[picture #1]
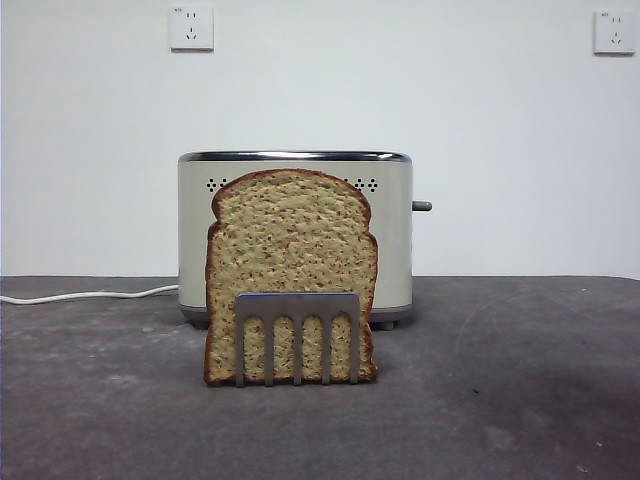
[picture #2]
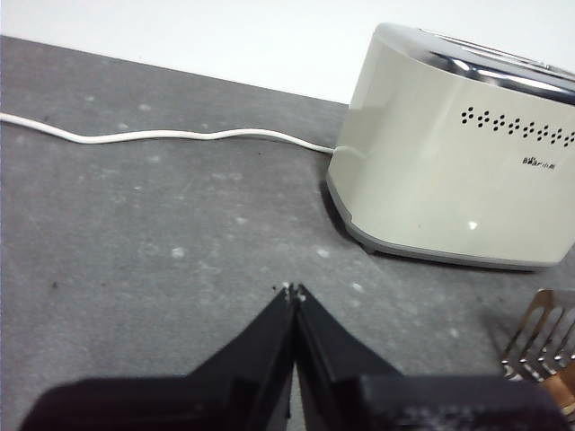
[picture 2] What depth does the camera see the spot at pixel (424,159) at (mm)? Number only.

314

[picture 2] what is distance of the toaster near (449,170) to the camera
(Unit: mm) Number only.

318

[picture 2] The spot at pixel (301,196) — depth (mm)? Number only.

433

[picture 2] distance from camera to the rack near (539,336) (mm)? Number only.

343

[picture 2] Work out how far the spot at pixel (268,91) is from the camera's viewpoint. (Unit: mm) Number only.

707

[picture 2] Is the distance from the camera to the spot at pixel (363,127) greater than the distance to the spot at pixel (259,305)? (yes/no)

yes

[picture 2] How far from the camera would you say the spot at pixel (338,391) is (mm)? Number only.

69

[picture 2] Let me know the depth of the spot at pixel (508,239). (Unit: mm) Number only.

369

